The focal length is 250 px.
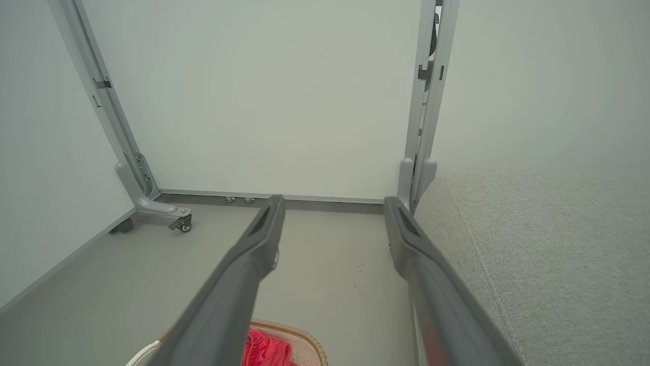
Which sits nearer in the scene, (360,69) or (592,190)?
(592,190)

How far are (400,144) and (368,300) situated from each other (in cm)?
45.0

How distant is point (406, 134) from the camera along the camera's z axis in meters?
0.742

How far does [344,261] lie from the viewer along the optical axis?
2.407 feet

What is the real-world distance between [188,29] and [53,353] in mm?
879

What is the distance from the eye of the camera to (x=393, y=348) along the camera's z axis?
520mm

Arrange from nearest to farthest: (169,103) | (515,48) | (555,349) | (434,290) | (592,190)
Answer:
(434,290) < (555,349) < (592,190) < (515,48) < (169,103)

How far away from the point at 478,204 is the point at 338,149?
0.477m

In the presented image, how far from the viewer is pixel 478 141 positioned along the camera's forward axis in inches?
28.19

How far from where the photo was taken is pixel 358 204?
970 mm

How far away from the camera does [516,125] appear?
0.678m

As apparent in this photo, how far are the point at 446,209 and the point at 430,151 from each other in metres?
0.382

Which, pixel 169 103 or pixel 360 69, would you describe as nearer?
pixel 360 69

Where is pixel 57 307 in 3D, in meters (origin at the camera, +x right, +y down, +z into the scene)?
(-0.730, 0.345, 0.641)

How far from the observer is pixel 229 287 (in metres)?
0.068

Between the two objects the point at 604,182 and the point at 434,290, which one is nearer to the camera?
the point at 434,290

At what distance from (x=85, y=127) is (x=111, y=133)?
7.9cm

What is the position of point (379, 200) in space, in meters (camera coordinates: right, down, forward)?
(0.191, 0.065, 0.864)

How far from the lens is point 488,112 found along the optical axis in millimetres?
674

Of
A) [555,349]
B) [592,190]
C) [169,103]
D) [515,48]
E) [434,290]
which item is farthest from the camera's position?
[169,103]

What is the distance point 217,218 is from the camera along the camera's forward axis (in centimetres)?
94.7

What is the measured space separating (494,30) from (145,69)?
3.230ft

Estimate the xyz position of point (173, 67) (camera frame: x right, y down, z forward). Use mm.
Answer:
(-456, -348, 747)
